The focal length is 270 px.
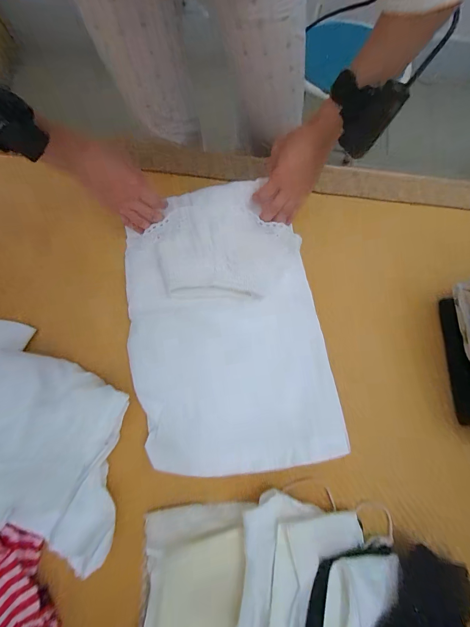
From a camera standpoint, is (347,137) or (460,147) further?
(460,147)

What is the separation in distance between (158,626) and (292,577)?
159mm

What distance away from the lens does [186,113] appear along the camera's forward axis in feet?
1.641

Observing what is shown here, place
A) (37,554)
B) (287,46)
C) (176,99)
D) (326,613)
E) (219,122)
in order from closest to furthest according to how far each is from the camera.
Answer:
1. (326,613)
2. (37,554)
3. (287,46)
4. (176,99)
5. (219,122)

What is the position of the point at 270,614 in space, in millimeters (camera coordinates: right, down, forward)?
(38, 323, 294)

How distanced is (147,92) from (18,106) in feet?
0.780

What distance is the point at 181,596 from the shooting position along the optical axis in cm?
31.3

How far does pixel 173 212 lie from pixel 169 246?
0.189ft

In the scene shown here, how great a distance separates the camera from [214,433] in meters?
0.370

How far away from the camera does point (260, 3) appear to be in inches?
14.22

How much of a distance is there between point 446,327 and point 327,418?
245 mm

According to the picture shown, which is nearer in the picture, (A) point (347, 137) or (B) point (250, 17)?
(A) point (347, 137)

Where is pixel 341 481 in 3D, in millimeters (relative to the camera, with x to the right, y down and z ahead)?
(151, 238, 388)

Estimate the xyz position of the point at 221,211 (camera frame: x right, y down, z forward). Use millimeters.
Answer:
(-21, -162, 434)

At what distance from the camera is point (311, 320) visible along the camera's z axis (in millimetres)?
416

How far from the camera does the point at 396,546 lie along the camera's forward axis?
35.7 cm

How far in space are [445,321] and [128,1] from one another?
24.71 inches

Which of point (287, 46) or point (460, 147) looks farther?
point (460, 147)

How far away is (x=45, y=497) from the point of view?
0.348 m

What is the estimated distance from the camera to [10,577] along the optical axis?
1.080ft

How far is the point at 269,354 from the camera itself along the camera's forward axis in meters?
0.407

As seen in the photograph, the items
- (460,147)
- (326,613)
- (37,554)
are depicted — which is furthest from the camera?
(460,147)

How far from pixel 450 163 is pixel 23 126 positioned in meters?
1.594
